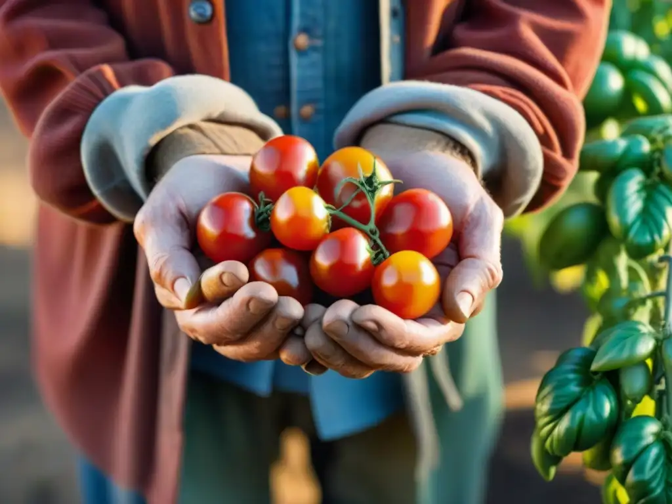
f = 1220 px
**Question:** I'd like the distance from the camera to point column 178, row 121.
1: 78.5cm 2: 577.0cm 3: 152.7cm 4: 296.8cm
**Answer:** 1

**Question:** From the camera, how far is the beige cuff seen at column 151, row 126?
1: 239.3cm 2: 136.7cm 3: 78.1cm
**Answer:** 3

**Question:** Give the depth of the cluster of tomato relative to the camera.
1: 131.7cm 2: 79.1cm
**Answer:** 2

